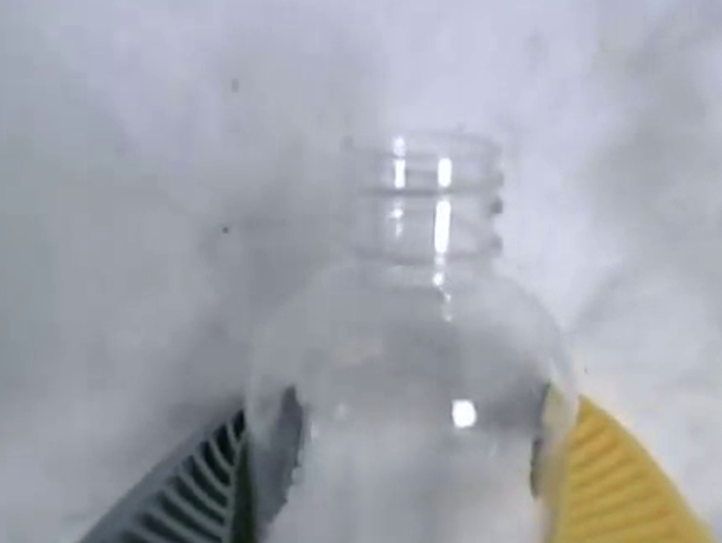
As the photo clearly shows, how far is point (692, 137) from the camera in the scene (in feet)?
0.36

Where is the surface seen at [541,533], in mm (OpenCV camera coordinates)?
(29, 42, 118)

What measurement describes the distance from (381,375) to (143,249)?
4.2cm

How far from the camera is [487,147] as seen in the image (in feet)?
0.37

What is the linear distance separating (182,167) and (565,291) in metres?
0.06

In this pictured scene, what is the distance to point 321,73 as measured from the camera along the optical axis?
4.27 inches

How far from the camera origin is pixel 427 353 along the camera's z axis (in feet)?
0.41

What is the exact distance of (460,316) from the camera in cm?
12.7

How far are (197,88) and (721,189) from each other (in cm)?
7.9

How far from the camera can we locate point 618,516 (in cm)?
11.8

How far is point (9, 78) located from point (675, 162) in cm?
9.6

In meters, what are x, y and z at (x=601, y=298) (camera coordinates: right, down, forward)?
(0.038, 0.004, 0.117)

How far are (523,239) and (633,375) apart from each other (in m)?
0.03

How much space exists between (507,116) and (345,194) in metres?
0.03

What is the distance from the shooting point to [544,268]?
11.6 cm

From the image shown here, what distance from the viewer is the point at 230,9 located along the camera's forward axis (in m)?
0.11

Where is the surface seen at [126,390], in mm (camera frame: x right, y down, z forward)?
(-37, 19, 120)

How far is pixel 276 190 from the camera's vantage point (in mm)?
113
